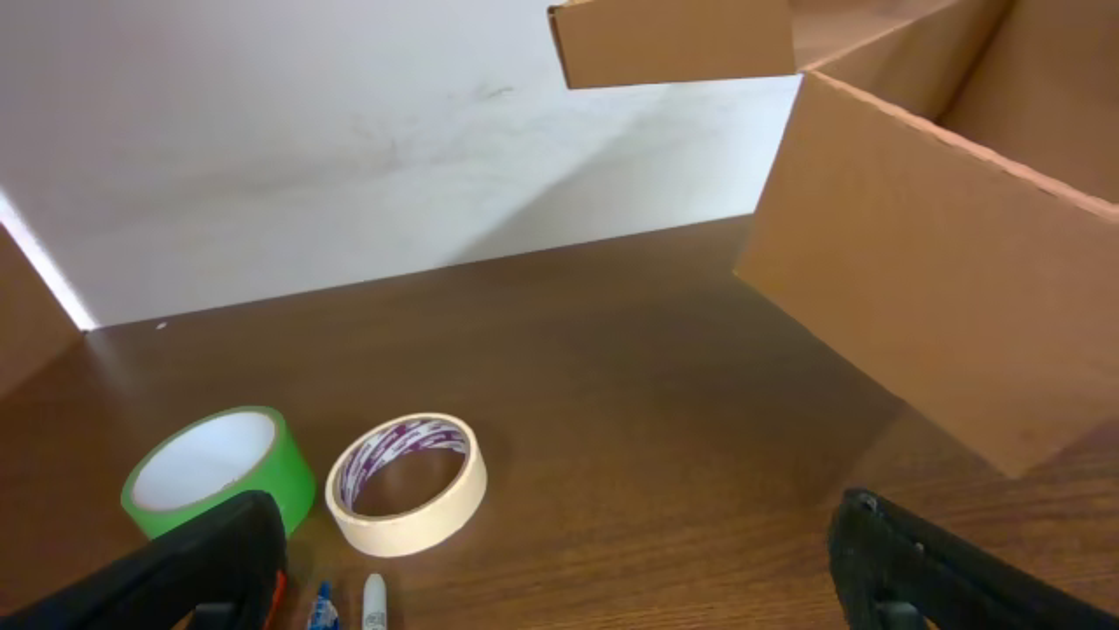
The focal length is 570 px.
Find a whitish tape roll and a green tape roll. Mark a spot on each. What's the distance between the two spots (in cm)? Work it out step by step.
Whitish tape roll: pixel (387, 536), depth ≈ 29.8 cm
Green tape roll: pixel (231, 455), depth ≈ 36.1 cm
Offset across the image ≈ 12.2 cm
Depth offset = 36.1 - 29.8 = 6.3 cm
Straight-line distance = √(offset across the image² + depth offset²) = √(12.2² + 6.3²) = 13.7 cm
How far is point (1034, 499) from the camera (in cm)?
26.9
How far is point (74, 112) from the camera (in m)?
0.54
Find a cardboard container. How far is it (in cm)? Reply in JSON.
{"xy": [934, 244], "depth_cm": 18.4}
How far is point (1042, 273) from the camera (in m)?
0.16
